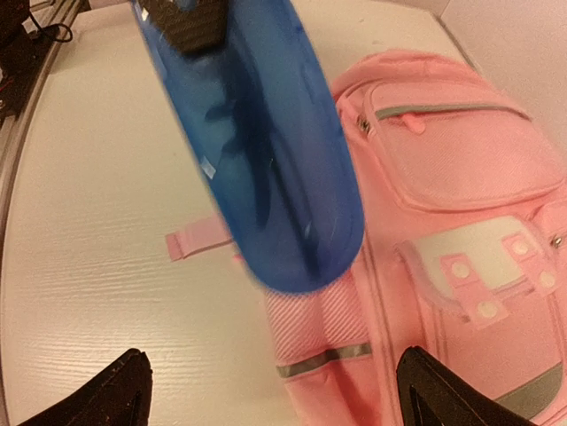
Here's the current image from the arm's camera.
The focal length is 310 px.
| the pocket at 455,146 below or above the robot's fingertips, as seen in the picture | above |
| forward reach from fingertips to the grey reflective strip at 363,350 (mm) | 75 |
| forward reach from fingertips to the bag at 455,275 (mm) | 68 |
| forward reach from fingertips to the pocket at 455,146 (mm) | 156 |
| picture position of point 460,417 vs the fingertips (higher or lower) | lower |
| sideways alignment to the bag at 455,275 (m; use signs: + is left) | -0.107 |
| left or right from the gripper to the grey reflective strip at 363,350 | right |
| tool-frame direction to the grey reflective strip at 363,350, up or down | down |
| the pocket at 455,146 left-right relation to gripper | right |
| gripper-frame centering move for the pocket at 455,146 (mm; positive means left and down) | (-144, -40) |
